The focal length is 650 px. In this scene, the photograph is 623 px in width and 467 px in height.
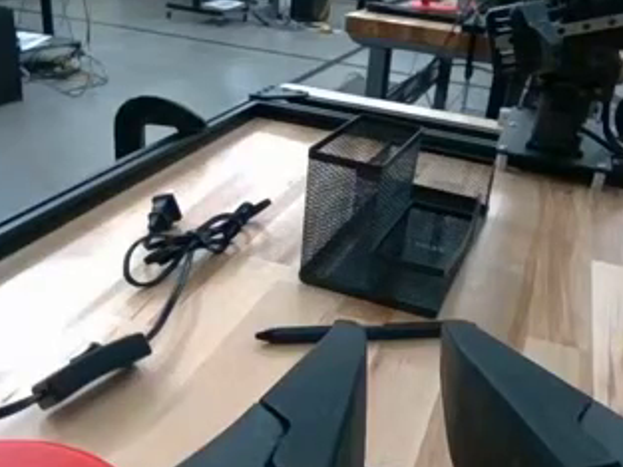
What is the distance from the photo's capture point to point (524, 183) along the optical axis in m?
0.658

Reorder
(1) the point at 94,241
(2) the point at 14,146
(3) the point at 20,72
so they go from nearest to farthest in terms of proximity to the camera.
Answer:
(1) the point at 94,241 → (2) the point at 14,146 → (3) the point at 20,72

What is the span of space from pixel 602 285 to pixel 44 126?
3.021m

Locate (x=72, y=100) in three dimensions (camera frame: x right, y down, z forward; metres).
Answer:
(-1.247, -0.699, 3.471)

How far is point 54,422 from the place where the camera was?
1.074 ft

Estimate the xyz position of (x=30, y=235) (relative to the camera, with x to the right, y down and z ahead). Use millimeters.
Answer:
(-205, 2, 486)

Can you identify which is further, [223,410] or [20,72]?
[20,72]

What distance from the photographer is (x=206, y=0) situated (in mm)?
4946

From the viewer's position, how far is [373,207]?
0.457m

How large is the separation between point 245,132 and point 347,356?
687 mm

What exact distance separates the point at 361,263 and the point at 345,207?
4.5 centimetres

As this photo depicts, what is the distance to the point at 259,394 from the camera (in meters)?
0.352

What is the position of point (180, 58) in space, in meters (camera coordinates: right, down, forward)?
(-0.781, -1.049, 3.935)

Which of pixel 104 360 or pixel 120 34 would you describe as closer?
pixel 104 360

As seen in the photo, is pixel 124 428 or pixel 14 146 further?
pixel 14 146

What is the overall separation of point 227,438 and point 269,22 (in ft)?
16.813

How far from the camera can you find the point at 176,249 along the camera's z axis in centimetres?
47.2

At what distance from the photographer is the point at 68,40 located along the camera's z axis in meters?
3.880

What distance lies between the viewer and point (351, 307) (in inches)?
17.19

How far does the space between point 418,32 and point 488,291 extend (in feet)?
4.227

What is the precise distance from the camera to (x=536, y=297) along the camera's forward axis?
457mm

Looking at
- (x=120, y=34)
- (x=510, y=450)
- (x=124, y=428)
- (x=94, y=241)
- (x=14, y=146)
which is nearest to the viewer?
(x=510, y=450)

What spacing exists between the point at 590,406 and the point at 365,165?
369 mm
